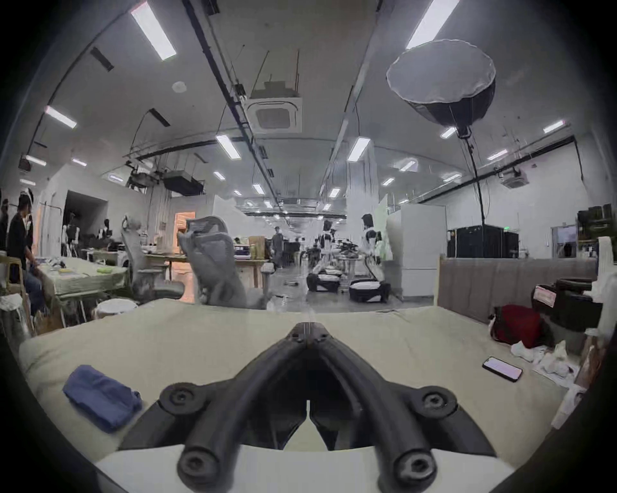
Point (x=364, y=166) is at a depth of 6.02 m.
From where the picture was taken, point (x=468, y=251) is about 3.09 m away.
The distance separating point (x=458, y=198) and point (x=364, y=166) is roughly 4.20 m.
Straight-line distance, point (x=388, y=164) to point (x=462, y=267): 7.05 m.
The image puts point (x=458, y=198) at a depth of 5.67 m.
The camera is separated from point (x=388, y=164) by 6.54 m.
